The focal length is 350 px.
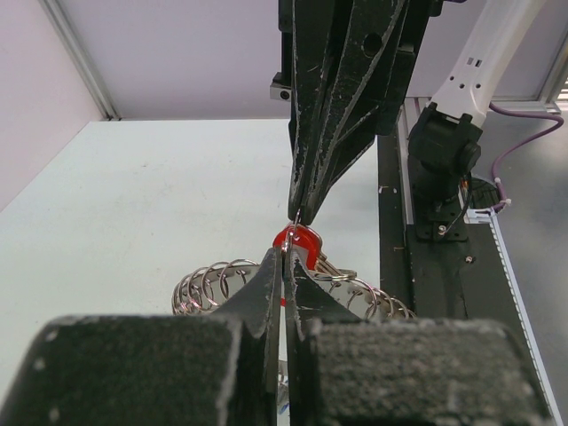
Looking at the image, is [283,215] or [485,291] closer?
[485,291]

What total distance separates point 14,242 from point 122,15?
0.520 metres

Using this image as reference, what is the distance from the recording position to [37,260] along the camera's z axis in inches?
21.99

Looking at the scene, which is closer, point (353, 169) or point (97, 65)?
point (353, 169)

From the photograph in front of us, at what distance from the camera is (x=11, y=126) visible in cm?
67.3

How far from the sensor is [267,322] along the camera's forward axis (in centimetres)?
7.5

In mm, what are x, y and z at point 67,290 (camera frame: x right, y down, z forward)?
(-328, 111, 512)

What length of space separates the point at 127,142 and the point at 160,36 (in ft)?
0.811

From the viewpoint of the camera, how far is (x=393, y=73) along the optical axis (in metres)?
0.179

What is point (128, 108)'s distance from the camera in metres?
0.920

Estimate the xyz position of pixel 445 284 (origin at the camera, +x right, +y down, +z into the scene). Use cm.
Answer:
(20.6, 8.9, 45.0)

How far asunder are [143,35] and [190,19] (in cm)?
12.7

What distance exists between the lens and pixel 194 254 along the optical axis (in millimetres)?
534

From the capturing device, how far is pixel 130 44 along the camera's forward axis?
2.602ft

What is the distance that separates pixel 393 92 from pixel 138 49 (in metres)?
0.798

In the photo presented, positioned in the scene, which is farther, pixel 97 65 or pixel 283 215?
pixel 97 65

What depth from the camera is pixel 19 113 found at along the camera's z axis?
686 mm
